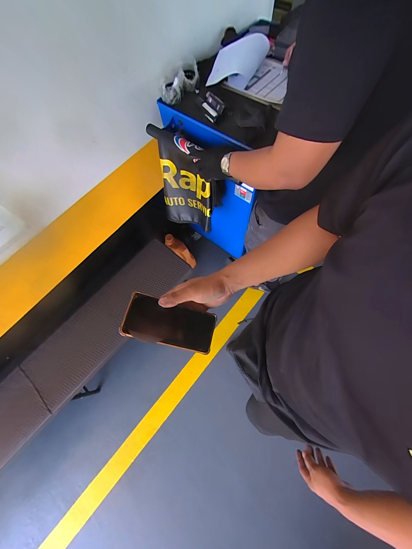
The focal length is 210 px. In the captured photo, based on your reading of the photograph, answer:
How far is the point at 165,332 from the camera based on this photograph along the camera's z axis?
2.793 feet

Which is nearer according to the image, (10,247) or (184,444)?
(10,247)

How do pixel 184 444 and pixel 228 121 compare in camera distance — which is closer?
pixel 228 121

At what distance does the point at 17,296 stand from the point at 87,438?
91.8cm

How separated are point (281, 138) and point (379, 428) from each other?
1.439 ft

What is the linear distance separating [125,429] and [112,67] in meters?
1.671

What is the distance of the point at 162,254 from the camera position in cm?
116.1

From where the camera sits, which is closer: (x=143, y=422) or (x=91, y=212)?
(x=91, y=212)

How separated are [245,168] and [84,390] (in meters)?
1.338

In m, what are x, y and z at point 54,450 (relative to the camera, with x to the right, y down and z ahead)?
(-0.848, 0.985, 1.192)

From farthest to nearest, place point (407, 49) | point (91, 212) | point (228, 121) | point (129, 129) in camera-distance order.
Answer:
point (91, 212), point (129, 129), point (228, 121), point (407, 49)

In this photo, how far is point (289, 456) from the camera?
1.149 metres

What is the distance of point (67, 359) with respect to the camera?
3.410 ft

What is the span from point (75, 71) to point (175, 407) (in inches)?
61.93

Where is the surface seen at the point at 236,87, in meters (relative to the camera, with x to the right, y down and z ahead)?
(0.111, -0.692, 0.787)

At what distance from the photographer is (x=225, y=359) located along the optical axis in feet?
4.392

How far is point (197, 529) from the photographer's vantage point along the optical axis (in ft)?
3.623

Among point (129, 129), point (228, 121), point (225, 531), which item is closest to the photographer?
point (228, 121)

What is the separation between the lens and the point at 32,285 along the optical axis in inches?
36.18

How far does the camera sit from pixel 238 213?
100.0cm

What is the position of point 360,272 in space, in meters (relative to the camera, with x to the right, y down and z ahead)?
(0.148, -0.002, 0.204)

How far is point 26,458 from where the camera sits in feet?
3.810

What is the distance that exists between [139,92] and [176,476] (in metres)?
1.822
